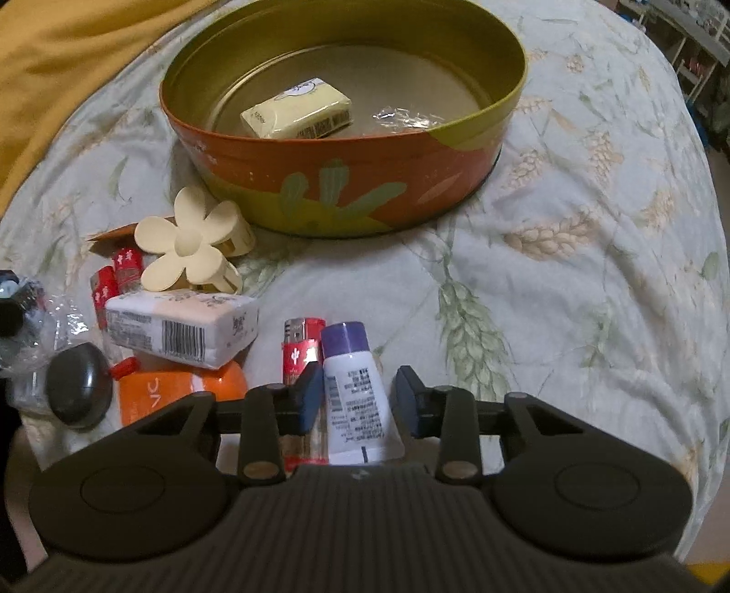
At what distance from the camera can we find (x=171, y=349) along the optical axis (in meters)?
0.141

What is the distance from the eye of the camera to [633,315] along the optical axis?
0.167m

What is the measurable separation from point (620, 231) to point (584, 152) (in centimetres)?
8.3

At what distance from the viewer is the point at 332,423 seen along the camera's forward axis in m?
0.130

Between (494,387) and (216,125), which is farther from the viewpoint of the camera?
(216,125)

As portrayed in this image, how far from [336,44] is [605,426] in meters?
0.413

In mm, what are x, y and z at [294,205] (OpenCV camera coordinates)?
(-36, -45, 177)

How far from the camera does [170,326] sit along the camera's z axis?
140 mm

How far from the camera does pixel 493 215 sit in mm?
204

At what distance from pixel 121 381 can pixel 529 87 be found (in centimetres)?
41.8

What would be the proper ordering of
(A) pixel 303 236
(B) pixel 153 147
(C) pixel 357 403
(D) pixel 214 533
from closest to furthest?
(D) pixel 214 533 → (C) pixel 357 403 → (A) pixel 303 236 → (B) pixel 153 147

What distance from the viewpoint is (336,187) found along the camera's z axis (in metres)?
0.163

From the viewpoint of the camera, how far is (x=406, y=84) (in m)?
0.266

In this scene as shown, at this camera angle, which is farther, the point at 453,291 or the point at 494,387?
the point at 453,291

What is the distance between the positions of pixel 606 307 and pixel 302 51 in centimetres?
36.6

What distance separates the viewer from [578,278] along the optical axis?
18.0cm

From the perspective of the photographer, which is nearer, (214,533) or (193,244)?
(214,533)

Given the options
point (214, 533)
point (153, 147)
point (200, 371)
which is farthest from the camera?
point (153, 147)

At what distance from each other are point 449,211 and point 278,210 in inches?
4.19

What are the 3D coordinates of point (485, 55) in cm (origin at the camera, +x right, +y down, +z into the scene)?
(10.8, -20.2, 22.9)

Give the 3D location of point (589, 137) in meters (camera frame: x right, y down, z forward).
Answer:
(0.205, -0.136, 0.231)

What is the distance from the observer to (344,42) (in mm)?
299

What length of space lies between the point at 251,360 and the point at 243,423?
0.110 metres
